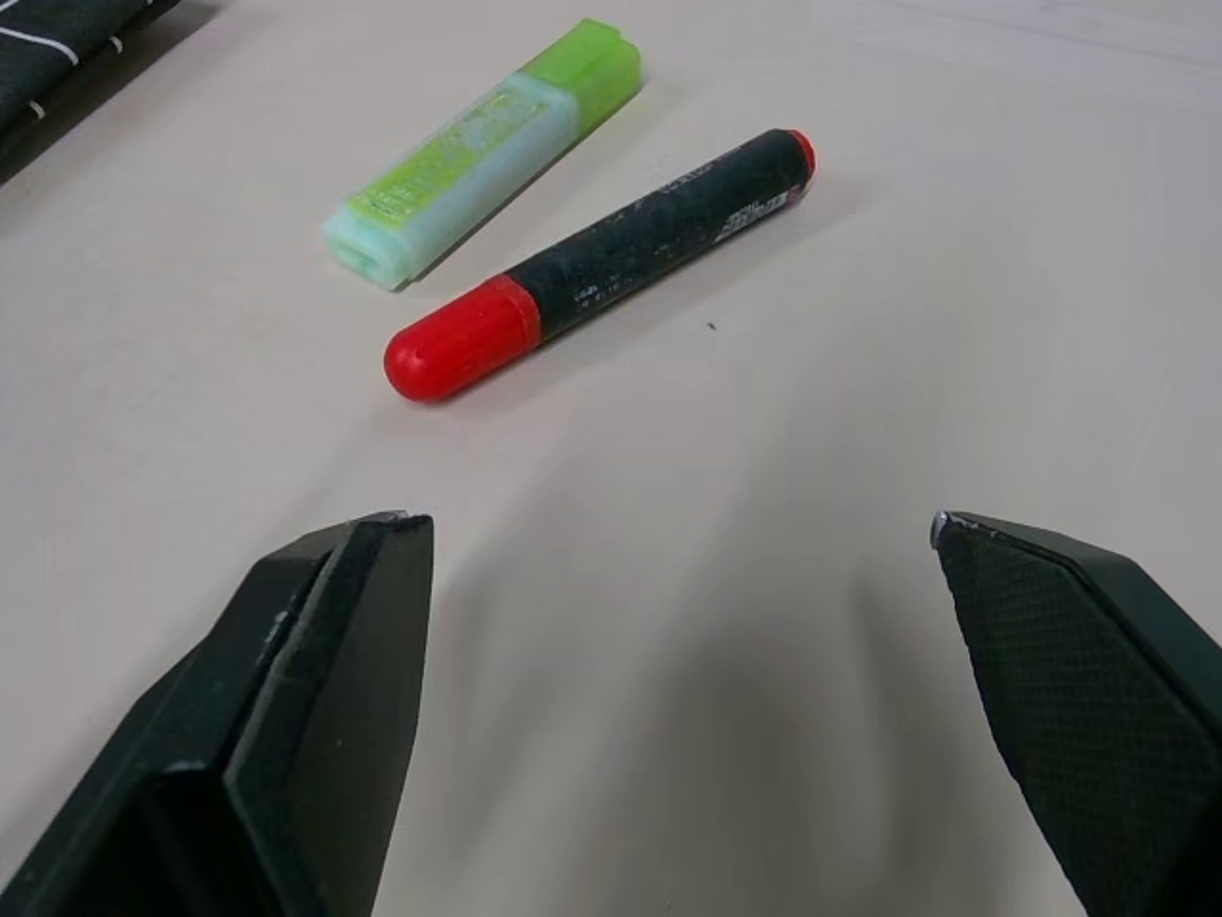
Question: How broad is the highlighter @ (x=405, y=218)? [m] A rough figure will do. Just the number.
Answer: 0.02

Question: How far off is the red marker from whoever took this picture? [m] A rough figure will do. Just the number.
Answer: 0.16

